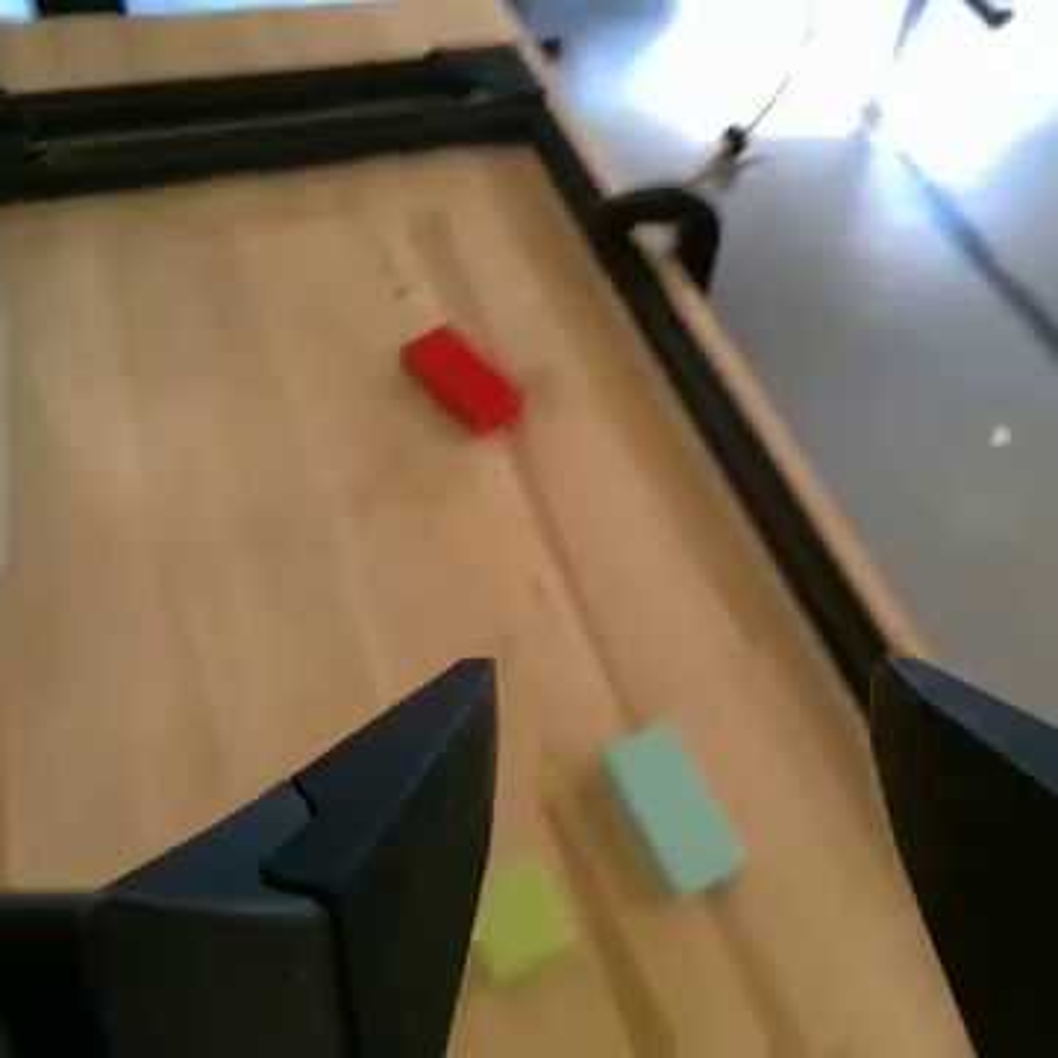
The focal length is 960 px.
To place the teal block at x=671, y=809 at the red block at x=462, y=374, the robot would have to move it horizontally to the left in the image.
Vertical direction in the photo, the yellow-green block at x=524, y=924 to the red block at x=462, y=374: up.
The answer for where the teal block at x=671, y=809 is vertically in the image relative to the red block at x=462, y=374 is down.
the yellow-green block at x=524, y=924 is the destination; in depth from the camera, the red block at x=462, y=374 goes closer
